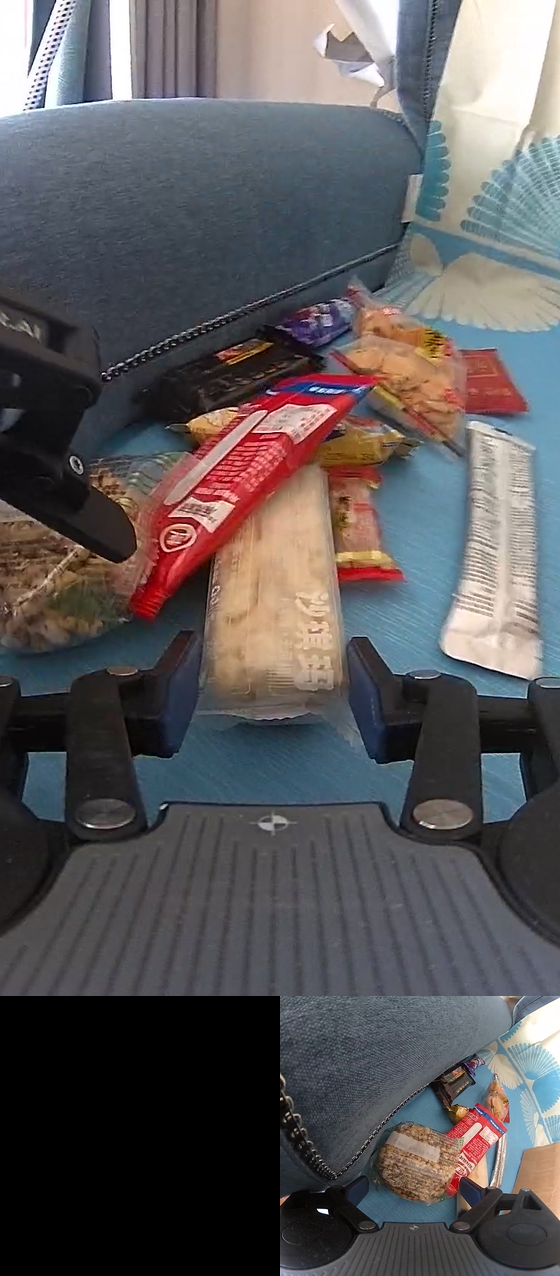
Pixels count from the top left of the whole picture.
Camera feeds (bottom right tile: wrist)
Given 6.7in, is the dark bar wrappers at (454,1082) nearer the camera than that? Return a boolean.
False
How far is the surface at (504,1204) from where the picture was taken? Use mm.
About 83mm.
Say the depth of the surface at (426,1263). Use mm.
About 40mm.
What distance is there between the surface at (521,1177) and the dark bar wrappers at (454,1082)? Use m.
About 0.275m.
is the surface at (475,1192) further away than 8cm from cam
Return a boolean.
True
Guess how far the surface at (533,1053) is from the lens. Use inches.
About 15.0in.
